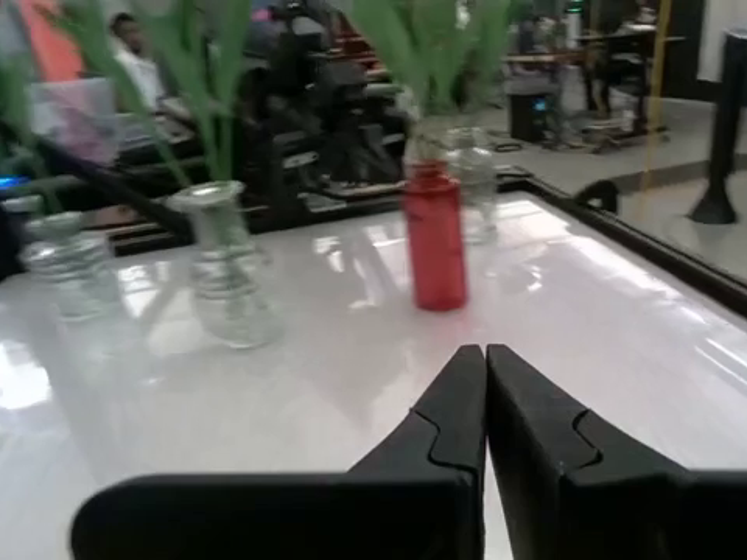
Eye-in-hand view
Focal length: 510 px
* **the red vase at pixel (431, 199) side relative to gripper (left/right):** left
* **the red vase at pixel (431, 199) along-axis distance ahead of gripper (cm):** 32.4
